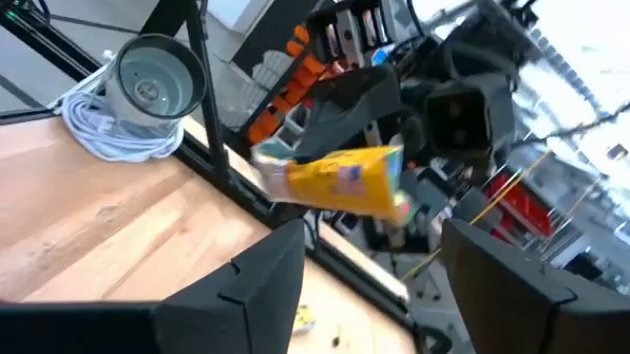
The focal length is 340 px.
Question: How far should the hand move laterally to line up with the packet at [343, 180]?
Answer: left: 9 mm

Question: camera to the packet at [343, 180] distance pls
Answer: 159 mm

